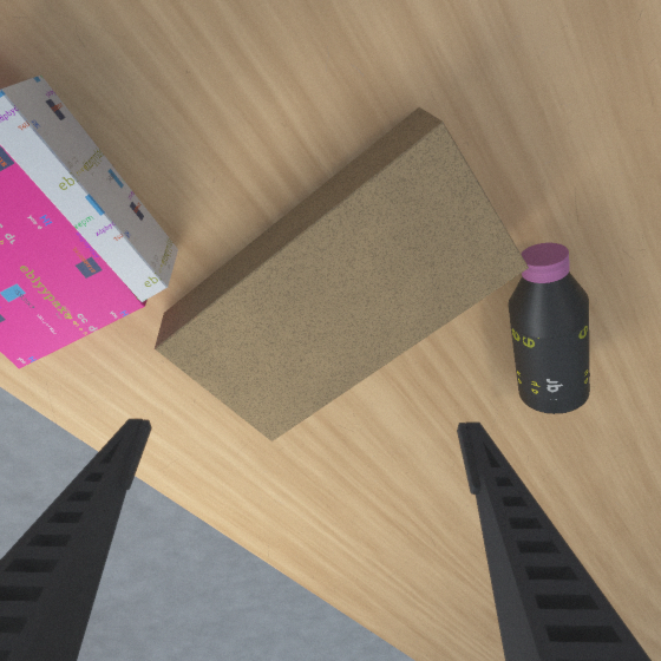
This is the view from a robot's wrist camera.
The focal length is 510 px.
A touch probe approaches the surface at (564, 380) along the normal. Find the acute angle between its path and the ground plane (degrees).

83

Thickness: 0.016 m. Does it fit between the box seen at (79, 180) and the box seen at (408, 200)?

yes

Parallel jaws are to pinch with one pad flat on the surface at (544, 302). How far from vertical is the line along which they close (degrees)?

40

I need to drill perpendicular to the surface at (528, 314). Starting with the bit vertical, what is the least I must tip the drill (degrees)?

61

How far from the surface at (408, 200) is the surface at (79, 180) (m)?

0.170

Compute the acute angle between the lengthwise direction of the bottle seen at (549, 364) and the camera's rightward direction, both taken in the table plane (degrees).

73

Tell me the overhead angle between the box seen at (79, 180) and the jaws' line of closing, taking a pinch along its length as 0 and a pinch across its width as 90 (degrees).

62

